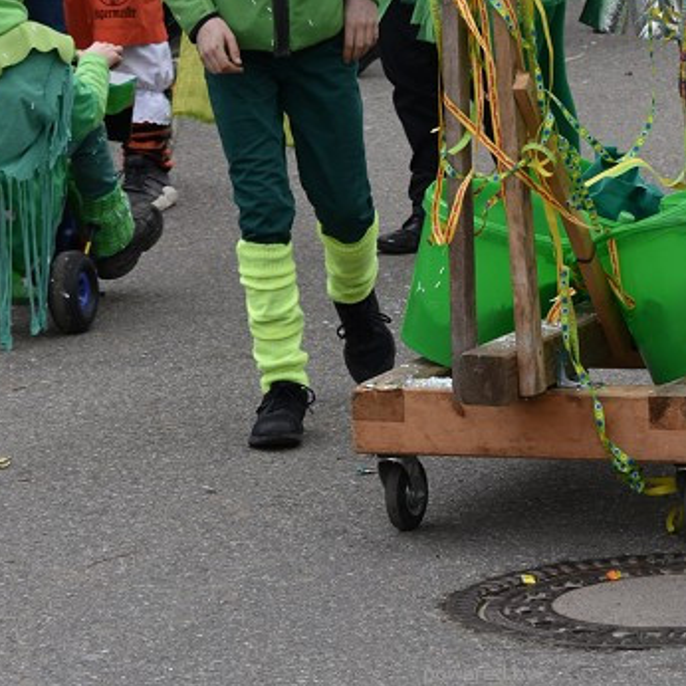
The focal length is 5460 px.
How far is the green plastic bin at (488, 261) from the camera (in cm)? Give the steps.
Endpoints: (478, 177), (478, 343)
Real size ≈ 31.3 cm
Apparent size = 343 - 177 = 166 px
Depth = focal length · real size / apparent size = 5460 · 31.3 / 166 = 1029.5 cm
